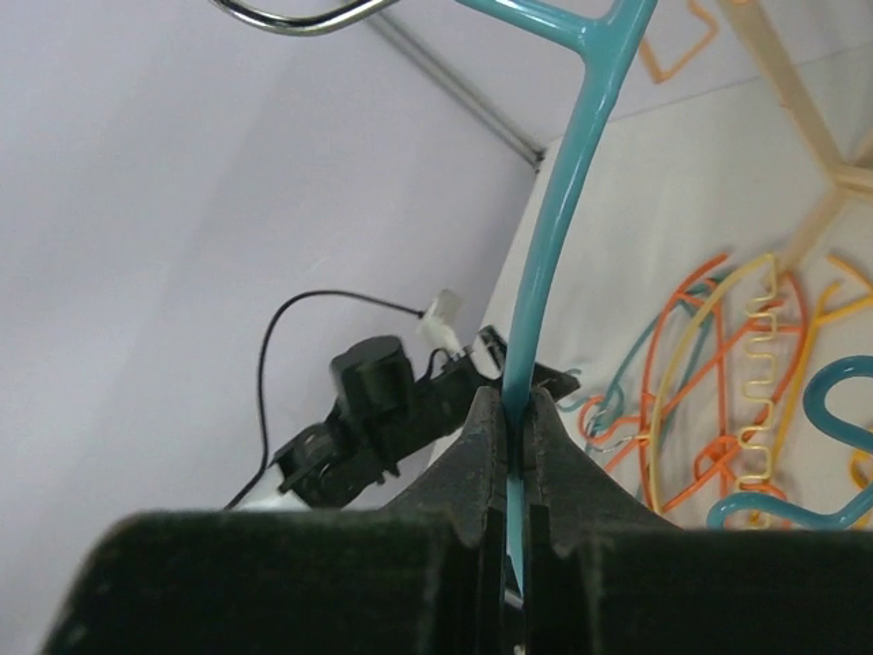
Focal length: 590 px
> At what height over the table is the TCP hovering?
The drop is 463 mm.
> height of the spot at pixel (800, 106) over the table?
It's 141 mm up.
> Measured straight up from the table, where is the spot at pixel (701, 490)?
Its height is 0 mm.
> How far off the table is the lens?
It's 559 mm up.
